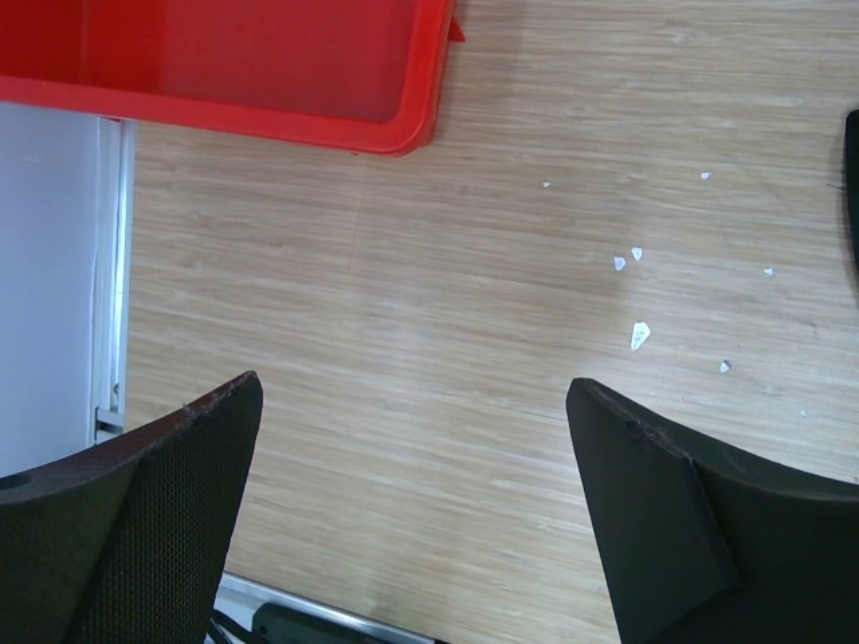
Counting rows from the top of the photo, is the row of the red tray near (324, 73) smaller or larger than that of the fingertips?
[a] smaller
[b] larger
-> a
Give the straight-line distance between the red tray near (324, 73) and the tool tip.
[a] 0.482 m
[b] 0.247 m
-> b
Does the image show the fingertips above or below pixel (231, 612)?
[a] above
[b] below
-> a
